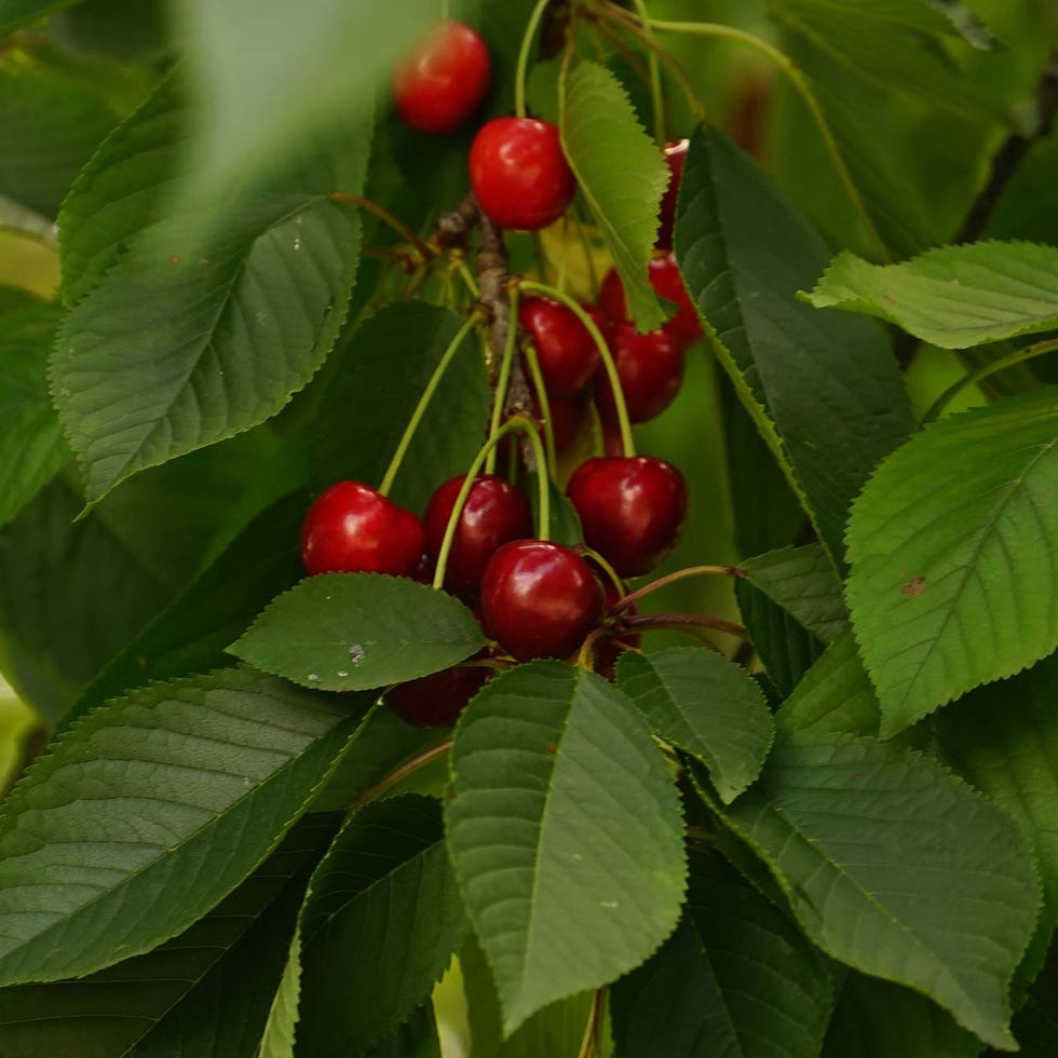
Q: Verify: pixel (171, 753) has smaller depth from the camera than pixel (46, 431). (Y/N)
A: Y
Q: What's the as-the-crow-flies distance from the green leaf seen at (783, 339) to the red cherry seen at (360, 533)? In centimeters, please.
A: It's about 9.2 cm.
Q: How far does the red cherry seen at (360, 533) lie from the point of view of this shot? In centimeters, please.
A: That's 37.5 cm.
Q: is the green leaf seen at (783, 339) closer than 29 cm to the camera
(Y/N)
A: N
Q: Find the depth of pixel (470, 419). In centimeters, please.
A: It's 40.8 cm away.
